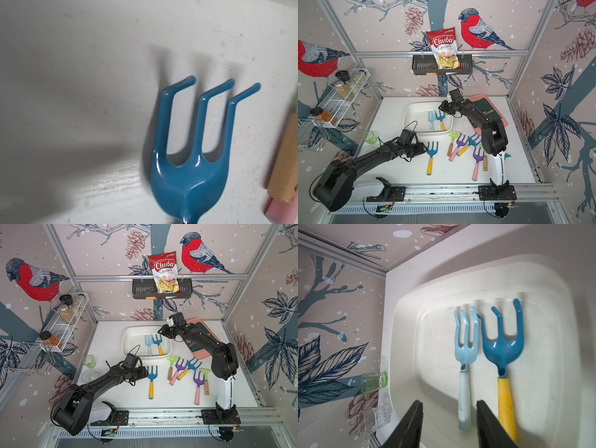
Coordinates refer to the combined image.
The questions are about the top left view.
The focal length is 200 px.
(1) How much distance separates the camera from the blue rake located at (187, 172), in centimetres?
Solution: Roughly 14cm.
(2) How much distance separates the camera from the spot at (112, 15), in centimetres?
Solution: Roughly 10cm.
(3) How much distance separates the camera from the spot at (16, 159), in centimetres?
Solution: Roughly 9cm.
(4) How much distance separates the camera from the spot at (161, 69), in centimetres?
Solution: Roughly 12cm.
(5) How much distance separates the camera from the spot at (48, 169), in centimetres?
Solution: Roughly 10cm.
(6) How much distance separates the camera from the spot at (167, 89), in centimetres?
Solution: Roughly 12cm.
